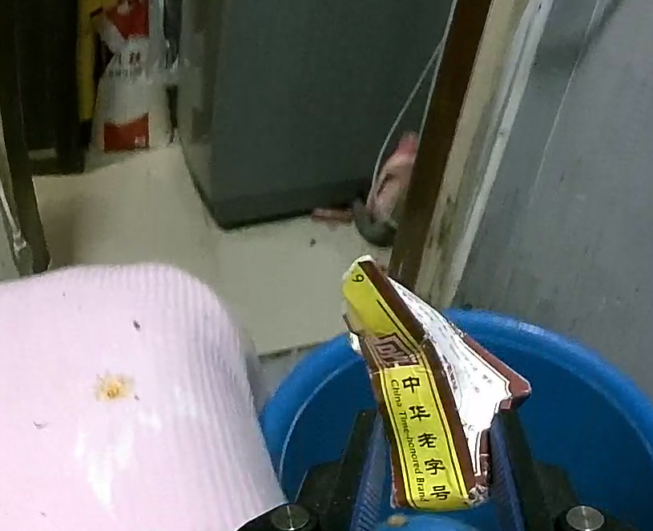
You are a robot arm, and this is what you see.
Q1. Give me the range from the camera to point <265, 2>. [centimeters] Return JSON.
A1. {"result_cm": 81}

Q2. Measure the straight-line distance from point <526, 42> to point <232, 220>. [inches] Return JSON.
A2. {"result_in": 29}

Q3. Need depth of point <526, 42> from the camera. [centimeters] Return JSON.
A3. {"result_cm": 61}

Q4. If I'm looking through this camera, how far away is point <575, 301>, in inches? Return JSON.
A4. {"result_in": 28}

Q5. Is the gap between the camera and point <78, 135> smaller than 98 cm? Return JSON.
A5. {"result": false}

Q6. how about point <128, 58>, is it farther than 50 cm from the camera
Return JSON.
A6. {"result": true}

